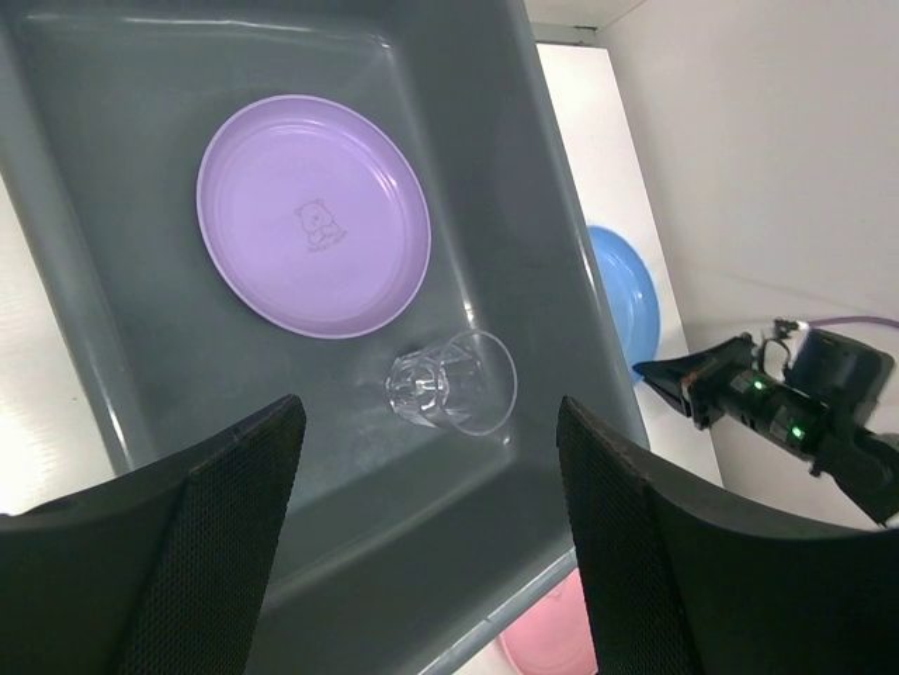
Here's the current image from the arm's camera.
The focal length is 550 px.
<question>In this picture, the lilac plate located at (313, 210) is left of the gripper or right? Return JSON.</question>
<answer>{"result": "left"}</answer>
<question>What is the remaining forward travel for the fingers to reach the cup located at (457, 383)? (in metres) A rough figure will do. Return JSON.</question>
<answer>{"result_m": 0.23}</answer>
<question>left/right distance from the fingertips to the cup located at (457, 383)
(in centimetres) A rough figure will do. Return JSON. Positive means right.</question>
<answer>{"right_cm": 1}</answer>
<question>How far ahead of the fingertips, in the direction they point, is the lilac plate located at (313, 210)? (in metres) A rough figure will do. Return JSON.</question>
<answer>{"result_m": 0.29}</answer>
